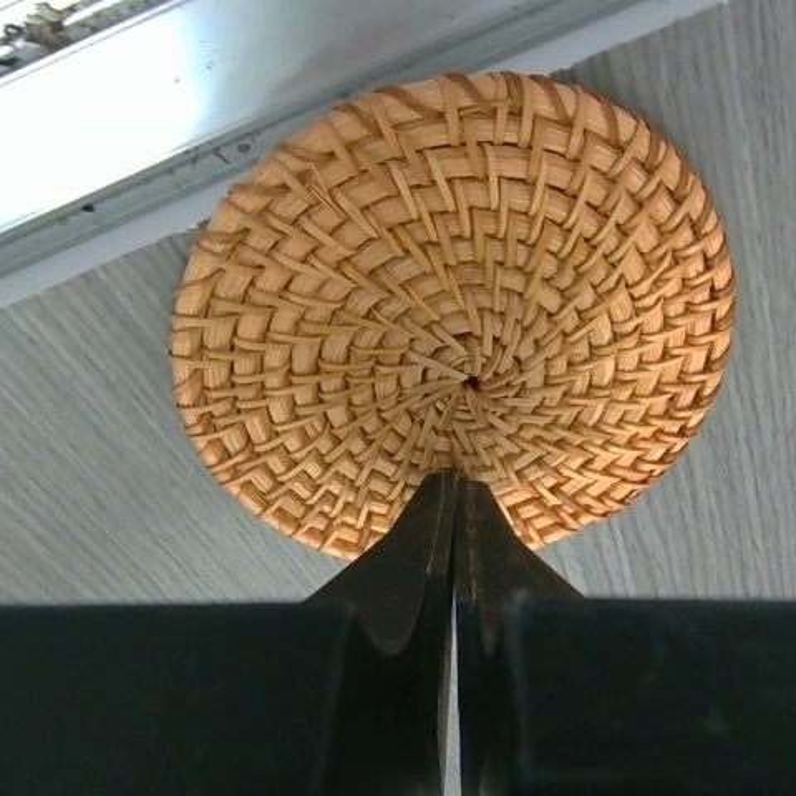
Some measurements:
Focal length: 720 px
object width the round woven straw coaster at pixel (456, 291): 0.071m
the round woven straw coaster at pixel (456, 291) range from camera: 0.124m
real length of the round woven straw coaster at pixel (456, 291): 0.101m
